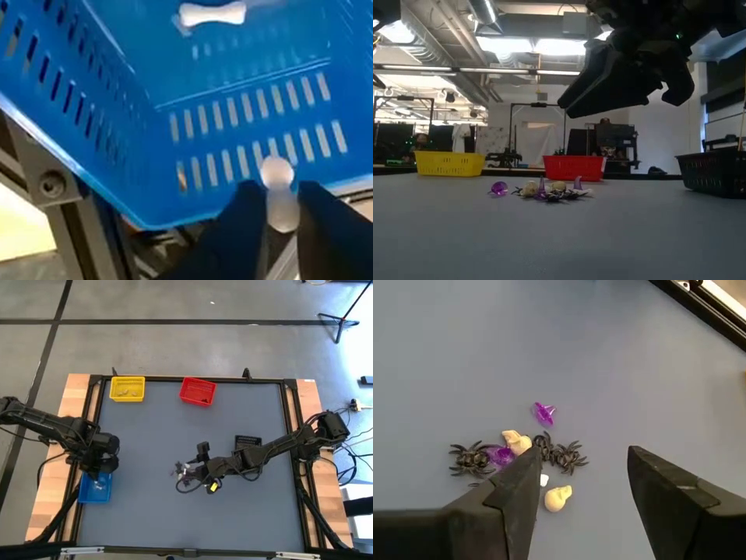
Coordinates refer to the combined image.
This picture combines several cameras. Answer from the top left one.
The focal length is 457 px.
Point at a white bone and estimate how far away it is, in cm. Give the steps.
Position in the image: (212, 14)
Endpoints: (179, 16), (244, 13)
Apparent span = sqrt((244 - 179)**2 + (16 - 13)**2) = 65 px
True span ~ 2.6 cm
Distance = focal length * true span / apparent span = 457 * 2.6 / 65 = 18.3 cm
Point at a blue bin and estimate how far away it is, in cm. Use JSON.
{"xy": [106, 76], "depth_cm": 18.1}
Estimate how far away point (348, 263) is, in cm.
6.5
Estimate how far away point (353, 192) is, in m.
0.343
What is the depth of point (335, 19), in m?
0.179
